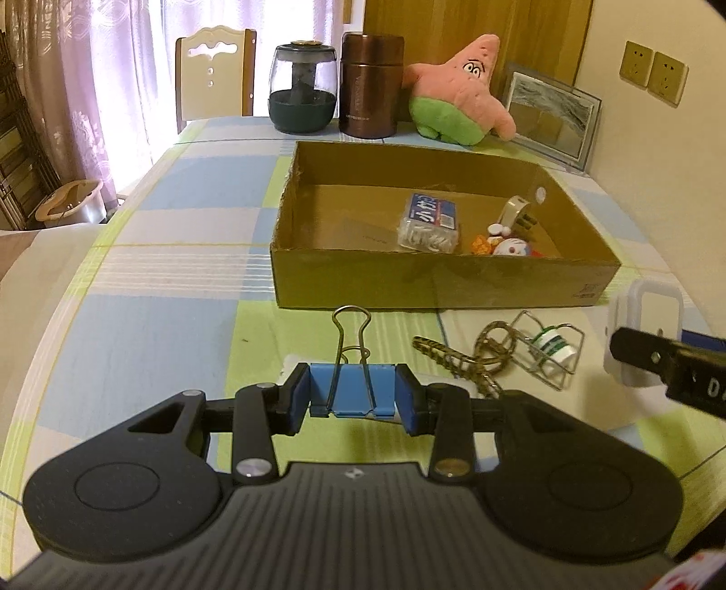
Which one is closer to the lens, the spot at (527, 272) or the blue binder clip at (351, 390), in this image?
the blue binder clip at (351, 390)
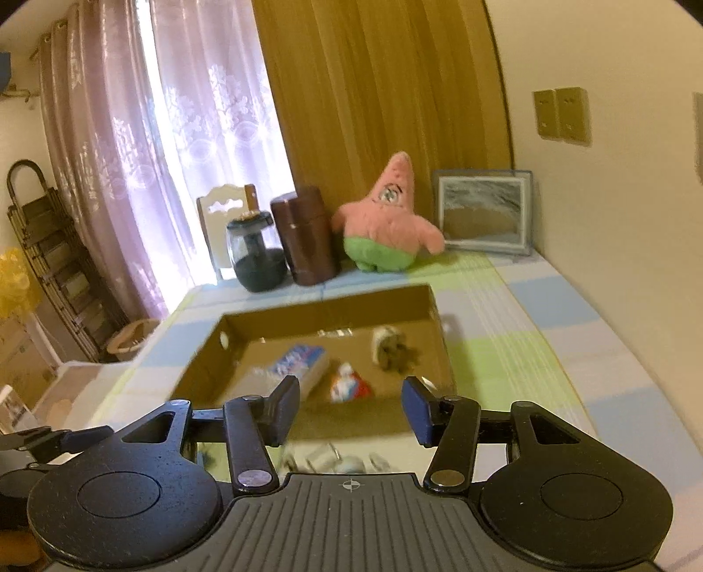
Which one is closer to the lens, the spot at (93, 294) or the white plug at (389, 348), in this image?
the white plug at (389, 348)
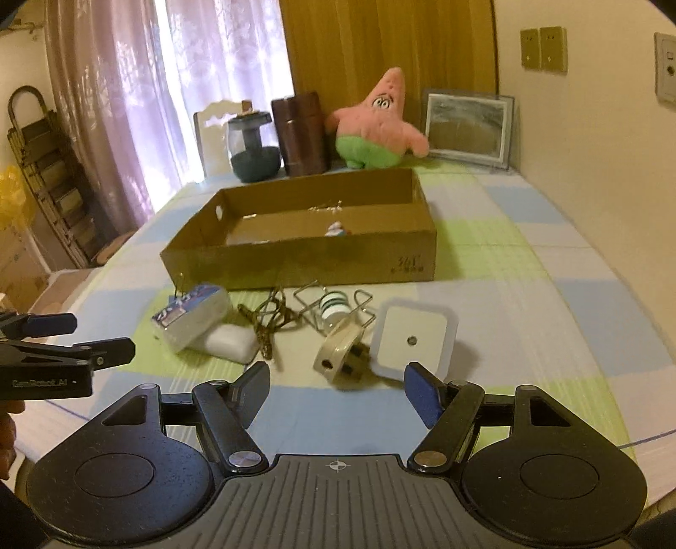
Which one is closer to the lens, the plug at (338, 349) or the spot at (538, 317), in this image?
the plug at (338, 349)
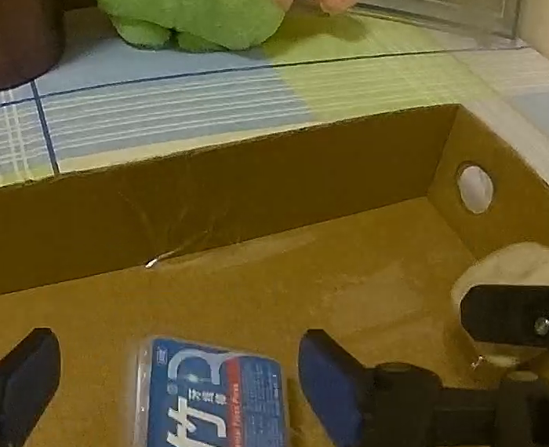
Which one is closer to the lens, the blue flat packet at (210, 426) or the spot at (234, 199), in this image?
the blue flat packet at (210, 426)
